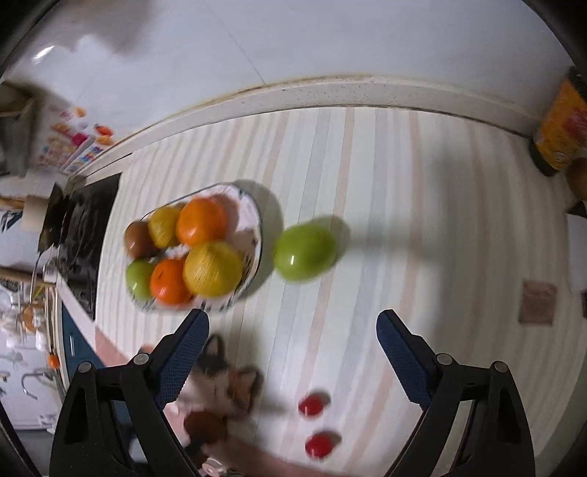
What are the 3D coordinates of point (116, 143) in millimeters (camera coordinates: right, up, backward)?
(-477, 289, -431)

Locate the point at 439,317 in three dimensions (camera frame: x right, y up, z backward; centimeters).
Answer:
(14.6, -6.8, -18.3)

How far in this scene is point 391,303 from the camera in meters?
0.20

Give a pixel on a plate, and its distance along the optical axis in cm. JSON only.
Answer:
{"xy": [253, 217], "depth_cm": 24.7}

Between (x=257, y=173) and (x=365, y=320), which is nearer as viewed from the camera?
(x=365, y=320)

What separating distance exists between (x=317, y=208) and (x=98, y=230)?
1.923ft

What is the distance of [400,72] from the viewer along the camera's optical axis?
0.611ft

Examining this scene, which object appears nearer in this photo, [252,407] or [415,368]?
[415,368]

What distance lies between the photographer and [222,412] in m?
0.24

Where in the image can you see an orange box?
(561, 128)

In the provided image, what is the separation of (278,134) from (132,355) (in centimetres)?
46.6

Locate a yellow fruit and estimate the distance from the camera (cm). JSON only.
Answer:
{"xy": [213, 267], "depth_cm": 20.7}

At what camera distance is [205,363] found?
26.2cm

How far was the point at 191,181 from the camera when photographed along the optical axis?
33.3 centimetres

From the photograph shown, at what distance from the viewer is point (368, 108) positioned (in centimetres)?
24.8

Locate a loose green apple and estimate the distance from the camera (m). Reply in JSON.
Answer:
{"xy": [304, 247], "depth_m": 0.194}

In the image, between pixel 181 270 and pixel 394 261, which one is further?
pixel 181 270

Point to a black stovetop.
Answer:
[87, 234]

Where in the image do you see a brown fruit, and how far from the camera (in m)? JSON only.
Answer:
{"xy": [205, 425], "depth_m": 0.204}

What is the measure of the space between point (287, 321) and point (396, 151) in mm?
230

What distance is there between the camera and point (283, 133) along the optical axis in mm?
285

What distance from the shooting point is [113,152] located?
1.498ft

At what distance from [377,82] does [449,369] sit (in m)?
0.29
